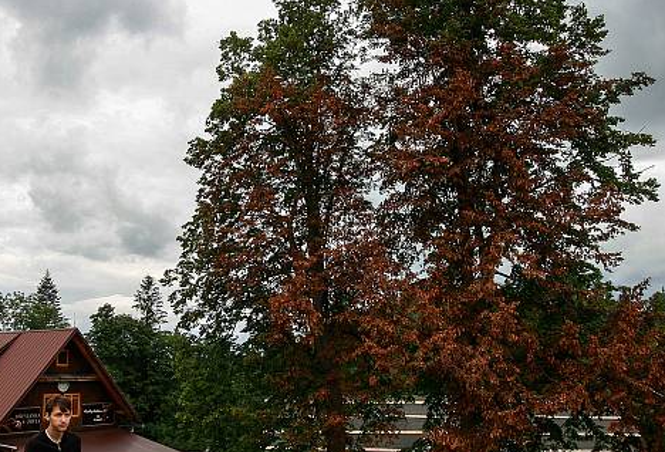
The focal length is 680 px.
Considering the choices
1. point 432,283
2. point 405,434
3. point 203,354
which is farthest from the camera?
point 405,434

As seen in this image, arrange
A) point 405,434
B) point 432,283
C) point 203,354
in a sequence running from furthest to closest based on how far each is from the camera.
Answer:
point 405,434, point 203,354, point 432,283

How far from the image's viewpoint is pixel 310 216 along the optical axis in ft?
66.5

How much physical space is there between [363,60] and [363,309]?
26.8ft

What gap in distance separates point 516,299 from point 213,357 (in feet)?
30.0

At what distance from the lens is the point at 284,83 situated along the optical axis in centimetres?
2059

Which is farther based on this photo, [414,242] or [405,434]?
[405,434]

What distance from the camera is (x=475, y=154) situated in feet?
61.2

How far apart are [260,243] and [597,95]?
33.7 ft

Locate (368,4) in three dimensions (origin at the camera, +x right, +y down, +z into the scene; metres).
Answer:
(1.01, -6.43, 20.51)

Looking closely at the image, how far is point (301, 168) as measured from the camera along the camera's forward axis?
20.7 meters

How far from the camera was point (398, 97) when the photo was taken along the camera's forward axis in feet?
63.8

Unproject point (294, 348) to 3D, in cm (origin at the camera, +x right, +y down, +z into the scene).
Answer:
(-110, 357, 1953)

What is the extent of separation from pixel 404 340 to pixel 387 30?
8.78 meters

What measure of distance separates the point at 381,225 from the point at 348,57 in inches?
228

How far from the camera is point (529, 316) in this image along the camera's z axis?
18.5 meters

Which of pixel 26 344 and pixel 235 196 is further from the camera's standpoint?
pixel 26 344

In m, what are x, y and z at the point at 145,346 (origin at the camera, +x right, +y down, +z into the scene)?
(-14.43, 9.27, 51.02)

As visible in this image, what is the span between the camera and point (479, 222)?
18.2 m

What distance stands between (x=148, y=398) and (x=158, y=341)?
4442mm

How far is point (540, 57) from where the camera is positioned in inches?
787

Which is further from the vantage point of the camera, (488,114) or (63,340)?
(63,340)

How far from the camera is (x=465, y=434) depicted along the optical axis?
16892 millimetres
